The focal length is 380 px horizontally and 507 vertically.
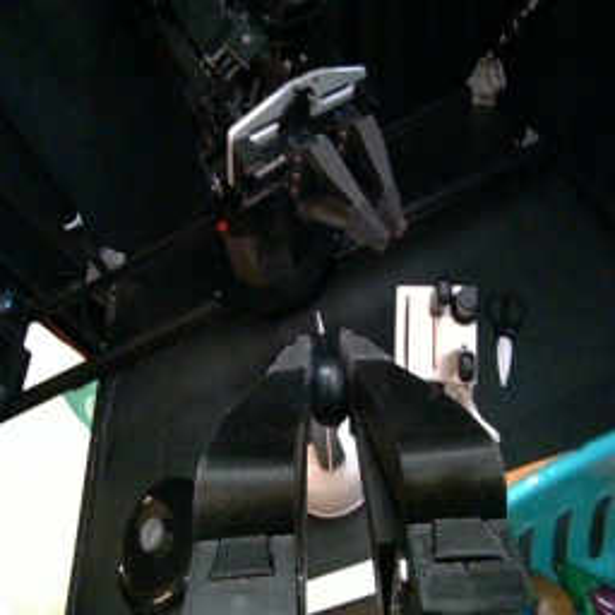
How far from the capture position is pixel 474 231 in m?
0.55

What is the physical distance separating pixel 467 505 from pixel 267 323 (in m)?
0.51

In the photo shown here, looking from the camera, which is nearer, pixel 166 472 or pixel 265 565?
pixel 265 565

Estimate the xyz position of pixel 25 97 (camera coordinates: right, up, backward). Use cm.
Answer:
(-42.7, 23.4, -56.1)

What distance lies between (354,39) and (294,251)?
30.5 centimetres

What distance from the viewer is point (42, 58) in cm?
54.3

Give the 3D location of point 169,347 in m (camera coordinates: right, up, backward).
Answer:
(-0.223, -0.049, -0.598)

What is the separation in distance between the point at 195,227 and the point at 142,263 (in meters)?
0.11

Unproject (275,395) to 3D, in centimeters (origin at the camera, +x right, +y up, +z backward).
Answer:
(-0.9, -1.7, -9.8)

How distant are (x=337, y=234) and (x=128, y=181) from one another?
0.38 meters

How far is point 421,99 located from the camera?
726mm

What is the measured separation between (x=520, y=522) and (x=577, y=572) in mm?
97

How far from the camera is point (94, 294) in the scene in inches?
28.05

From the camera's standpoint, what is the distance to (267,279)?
0.56 m

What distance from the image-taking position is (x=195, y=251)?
0.71 m

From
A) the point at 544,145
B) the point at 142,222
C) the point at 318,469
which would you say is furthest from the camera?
the point at 142,222

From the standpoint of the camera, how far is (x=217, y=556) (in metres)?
0.07

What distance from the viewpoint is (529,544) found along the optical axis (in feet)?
0.97

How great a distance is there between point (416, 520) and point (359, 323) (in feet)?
1.50

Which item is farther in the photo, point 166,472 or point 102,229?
point 102,229

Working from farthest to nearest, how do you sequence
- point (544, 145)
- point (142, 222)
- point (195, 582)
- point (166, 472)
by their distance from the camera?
point (142, 222) → point (544, 145) → point (166, 472) → point (195, 582)

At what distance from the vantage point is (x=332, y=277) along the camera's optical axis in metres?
0.58

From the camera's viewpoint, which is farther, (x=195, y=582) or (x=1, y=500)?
(x=1, y=500)
